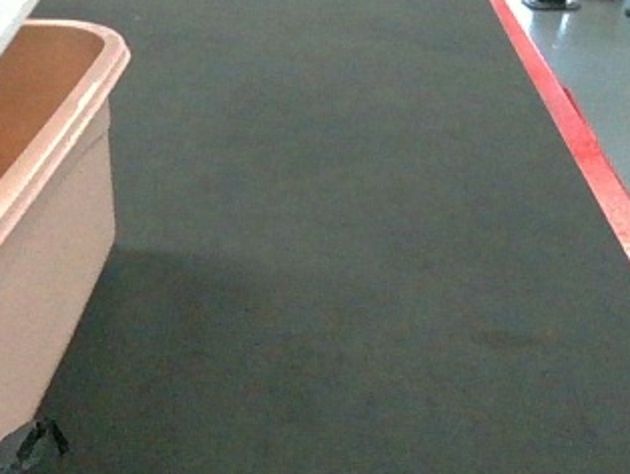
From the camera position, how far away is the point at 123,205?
2.066 ft

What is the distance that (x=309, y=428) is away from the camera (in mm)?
412

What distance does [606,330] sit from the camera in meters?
0.490

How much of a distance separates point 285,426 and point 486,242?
0.243 m

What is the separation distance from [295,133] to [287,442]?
0.413 m

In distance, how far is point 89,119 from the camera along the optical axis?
1.334ft

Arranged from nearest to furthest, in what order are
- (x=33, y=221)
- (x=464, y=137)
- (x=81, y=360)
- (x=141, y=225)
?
(x=33, y=221) → (x=81, y=360) → (x=141, y=225) → (x=464, y=137)

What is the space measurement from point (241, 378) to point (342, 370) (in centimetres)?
5.7

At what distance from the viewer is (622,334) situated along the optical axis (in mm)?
486

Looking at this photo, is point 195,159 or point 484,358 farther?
point 195,159

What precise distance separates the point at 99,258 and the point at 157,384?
0.114 meters

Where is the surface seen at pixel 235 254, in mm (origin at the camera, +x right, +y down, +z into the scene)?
(-56, 13, 565)

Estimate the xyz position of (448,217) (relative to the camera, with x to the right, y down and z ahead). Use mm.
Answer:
(102, -14, 621)

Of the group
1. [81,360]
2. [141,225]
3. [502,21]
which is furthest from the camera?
[502,21]

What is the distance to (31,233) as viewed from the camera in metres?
0.365

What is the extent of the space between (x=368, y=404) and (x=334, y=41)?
0.688 metres

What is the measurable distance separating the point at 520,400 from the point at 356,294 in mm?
133

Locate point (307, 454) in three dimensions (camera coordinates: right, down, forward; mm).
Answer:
(-4, 108, 396)

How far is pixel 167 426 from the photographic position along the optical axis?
0.412m

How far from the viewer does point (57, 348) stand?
43.7 cm

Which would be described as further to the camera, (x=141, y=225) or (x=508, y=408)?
(x=141, y=225)

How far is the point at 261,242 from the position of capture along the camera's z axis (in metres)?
0.584

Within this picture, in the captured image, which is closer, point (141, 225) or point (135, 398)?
point (135, 398)
